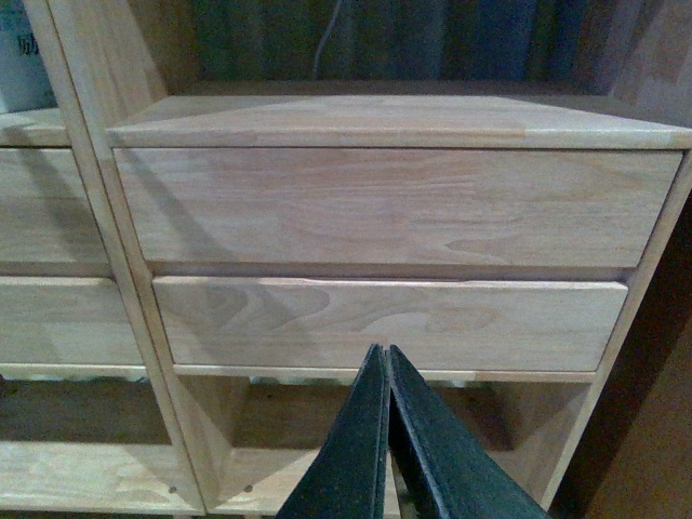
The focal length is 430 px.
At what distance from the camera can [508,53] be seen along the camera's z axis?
736 mm

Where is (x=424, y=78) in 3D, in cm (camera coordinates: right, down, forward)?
(14.0, -33.2, 76.6)

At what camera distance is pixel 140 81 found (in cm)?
47.8

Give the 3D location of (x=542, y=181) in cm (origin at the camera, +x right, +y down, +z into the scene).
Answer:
(19.2, -8.2, 42.0)

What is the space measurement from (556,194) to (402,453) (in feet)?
1.355

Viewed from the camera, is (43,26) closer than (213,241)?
Yes

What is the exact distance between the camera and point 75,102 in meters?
0.395

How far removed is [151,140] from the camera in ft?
1.363

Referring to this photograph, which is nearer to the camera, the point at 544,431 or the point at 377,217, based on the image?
the point at 377,217

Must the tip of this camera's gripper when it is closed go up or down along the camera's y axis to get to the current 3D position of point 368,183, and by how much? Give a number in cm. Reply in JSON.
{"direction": "up", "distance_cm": 10.3}

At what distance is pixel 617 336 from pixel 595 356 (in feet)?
0.124

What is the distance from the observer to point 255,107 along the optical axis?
494 mm

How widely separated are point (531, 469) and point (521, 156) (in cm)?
64.8

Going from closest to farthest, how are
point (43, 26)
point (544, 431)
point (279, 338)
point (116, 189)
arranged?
1. point (43, 26)
2. point (116, 189)
3. point (279, 338)
4. point (544, 431)

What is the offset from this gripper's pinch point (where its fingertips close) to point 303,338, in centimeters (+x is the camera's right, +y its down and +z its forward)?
(-6.2, 7.2, 44.5)

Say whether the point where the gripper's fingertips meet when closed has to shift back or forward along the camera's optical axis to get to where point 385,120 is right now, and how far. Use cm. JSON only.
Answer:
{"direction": "forward", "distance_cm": 33.0}

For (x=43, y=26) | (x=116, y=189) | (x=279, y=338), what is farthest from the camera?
(x=279, y=338)

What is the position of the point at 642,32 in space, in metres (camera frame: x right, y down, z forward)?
(0.322, -0.251, 0.463)

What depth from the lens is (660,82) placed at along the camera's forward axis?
0.437 meters

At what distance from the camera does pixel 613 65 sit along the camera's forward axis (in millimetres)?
518

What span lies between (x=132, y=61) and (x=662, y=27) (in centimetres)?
55.3

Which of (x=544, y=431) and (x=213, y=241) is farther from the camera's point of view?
(x=544, y=431)

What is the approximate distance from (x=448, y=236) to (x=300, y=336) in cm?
22.4

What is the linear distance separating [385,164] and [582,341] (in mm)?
340

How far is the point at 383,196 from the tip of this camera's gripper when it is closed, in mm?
347

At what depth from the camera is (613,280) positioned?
494 millimetres

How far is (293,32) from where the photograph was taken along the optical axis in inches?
28.76
